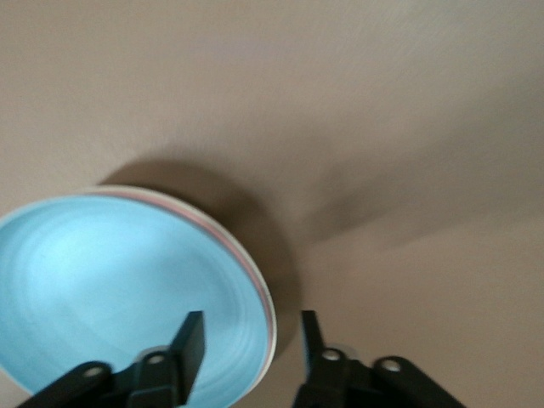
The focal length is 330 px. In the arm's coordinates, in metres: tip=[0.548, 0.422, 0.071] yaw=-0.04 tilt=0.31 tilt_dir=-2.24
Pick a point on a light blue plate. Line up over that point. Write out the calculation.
Light blue plate: at (104, 274)
Going straight down, the gripper lands at: (277, 252)
Offset right in the image ≈ -0.124 m
Offset up in the image ≈ -0.016 m
Image right, in the arm's axes = (cos(yaw), sin(yaw)) = (cos(-0.04), sin(-0.04)) = (0.999, -0.040)
Image up, in the arm's axes = (-sin(yaw), cos(yaw)) = (0.040, 0.999)
Move = offset right × image right + offset up × image up = -0.124 × (0.999, -0.040) + (-0.016) × (0.040, 0.999) = (-0.125, -0.011) m
Target = tip + move = (0.548, 0.422) + (-0.125, -0.011) = (0.423, 0.411) m
Length of the move = √((-0.125)² + (-0.011)²) = 0.125 m
Lined up before moving (within 0.02 m)? 0.125 ≥ 0.02, so no
